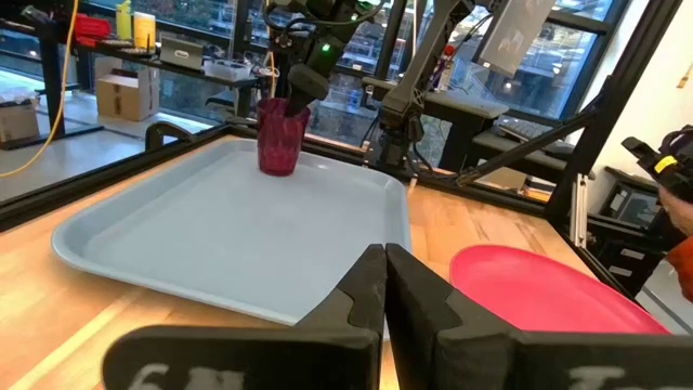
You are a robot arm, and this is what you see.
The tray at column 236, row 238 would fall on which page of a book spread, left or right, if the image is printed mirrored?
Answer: right
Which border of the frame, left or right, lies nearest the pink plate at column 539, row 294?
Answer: right
